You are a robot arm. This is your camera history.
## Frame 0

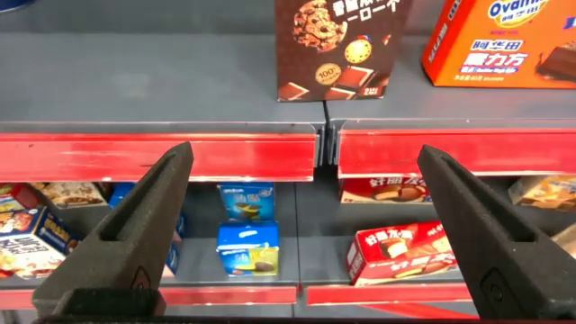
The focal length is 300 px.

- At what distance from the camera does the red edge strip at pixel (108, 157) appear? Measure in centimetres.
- about 22.5 cm
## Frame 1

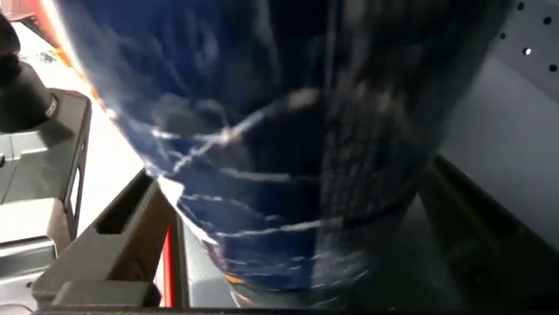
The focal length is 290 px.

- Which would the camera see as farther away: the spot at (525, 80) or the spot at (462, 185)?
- the spot at (525, 80)
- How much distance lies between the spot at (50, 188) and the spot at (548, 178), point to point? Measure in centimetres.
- about 50.2 cm
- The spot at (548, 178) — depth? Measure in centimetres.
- about 19.4 cm
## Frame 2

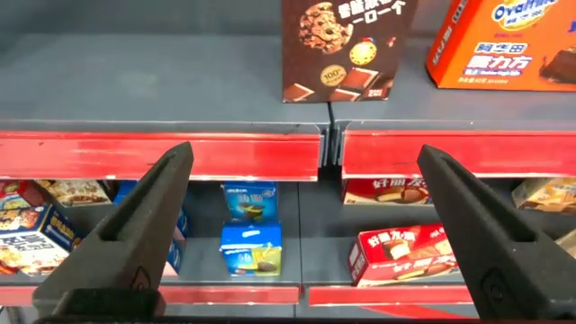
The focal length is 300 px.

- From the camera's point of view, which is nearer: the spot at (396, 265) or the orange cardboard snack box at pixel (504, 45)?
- the orange cardboard snack box at pixel (504, 45)
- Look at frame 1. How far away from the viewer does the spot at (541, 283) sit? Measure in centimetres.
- about 6.4 cm
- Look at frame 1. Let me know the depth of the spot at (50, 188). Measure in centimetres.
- about 35.8 cm
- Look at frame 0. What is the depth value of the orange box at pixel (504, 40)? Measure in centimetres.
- about 21.3 cm
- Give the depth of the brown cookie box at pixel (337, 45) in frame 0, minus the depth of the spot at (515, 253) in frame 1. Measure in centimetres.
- 12.9 cm
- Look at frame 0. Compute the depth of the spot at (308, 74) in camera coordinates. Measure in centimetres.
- about 21.7 cm
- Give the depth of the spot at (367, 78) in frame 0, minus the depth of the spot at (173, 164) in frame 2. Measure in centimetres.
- 11.6 cm
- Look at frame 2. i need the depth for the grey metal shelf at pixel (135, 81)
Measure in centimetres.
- about 26.2 cm
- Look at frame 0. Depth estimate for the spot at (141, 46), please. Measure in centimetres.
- about 29.5 cm
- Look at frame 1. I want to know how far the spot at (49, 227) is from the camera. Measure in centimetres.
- about 32.6 cm
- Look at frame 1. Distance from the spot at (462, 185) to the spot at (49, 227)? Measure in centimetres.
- about 40.5 cm
